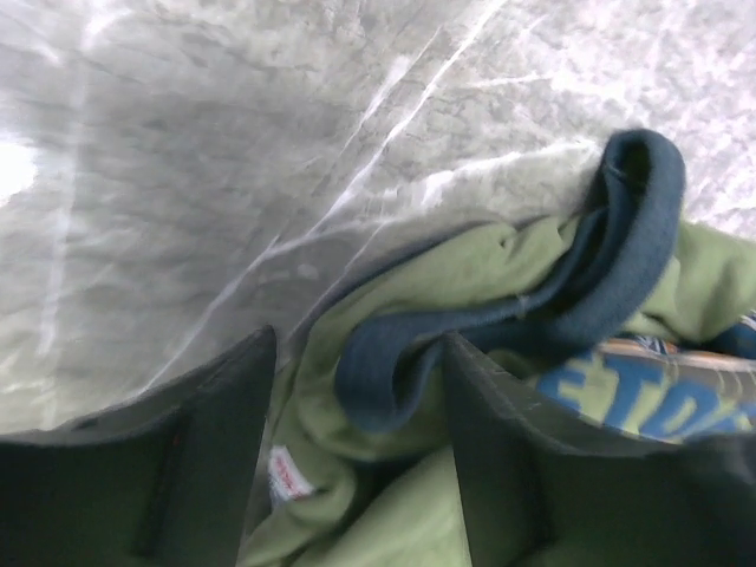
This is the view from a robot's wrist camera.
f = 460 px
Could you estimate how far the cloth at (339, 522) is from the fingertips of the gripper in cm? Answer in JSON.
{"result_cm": 7.4}
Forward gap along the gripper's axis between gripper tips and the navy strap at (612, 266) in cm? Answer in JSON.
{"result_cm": 4.0}
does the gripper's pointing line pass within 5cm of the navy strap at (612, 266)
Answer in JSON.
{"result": false}
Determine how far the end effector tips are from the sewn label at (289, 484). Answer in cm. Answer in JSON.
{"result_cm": 6.8}
